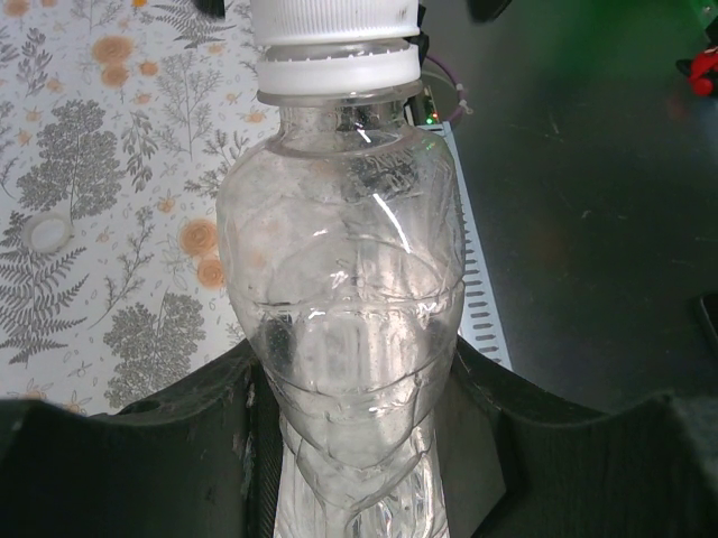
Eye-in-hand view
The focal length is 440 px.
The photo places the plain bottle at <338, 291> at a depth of 78 mm.
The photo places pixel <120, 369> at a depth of 387 mm.
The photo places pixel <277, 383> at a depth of 87 mm.
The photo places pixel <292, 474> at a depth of 107 mm.
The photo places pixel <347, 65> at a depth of 72 mm.
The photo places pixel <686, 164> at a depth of 498 mm.
